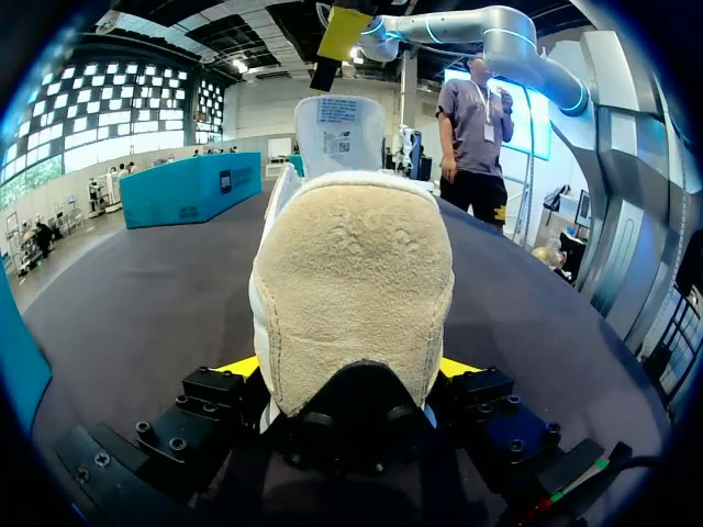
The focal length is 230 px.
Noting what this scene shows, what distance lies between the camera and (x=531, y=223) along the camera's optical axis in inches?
96.00

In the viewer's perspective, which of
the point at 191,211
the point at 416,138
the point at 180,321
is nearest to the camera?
the point at 180,321

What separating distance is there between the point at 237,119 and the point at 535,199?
724.3 centimetres

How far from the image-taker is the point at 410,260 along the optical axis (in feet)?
0.21

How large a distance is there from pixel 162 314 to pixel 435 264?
22.8 cm

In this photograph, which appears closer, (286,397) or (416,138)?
(286,397)

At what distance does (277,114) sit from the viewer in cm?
516.1

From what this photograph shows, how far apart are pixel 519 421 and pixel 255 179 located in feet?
2.52

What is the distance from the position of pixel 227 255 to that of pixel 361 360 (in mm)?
275

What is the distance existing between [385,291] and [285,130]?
6.70 m

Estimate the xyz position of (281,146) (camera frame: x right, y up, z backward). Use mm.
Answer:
(-1744, 3136, -5195)

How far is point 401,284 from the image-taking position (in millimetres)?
65

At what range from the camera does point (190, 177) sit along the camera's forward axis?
1.175 feet

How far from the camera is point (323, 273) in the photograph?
6.3 cm

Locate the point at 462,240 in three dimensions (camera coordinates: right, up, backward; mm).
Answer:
(199, 49, -373)

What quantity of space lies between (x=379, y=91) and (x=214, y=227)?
654.3cm

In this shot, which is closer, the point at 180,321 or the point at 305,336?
the point at 305,336

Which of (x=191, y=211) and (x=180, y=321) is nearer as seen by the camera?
(x=180, y=321)

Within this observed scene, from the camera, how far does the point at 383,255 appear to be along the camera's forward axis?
0.204 feet

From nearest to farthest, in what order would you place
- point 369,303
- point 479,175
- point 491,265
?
point 369,303 < point 491,265 < point 479,175

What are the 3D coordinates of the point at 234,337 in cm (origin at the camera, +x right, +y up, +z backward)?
(-8.8, -5.2, -15.6)

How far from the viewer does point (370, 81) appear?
472.9 cm

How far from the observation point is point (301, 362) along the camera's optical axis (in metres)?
0.07
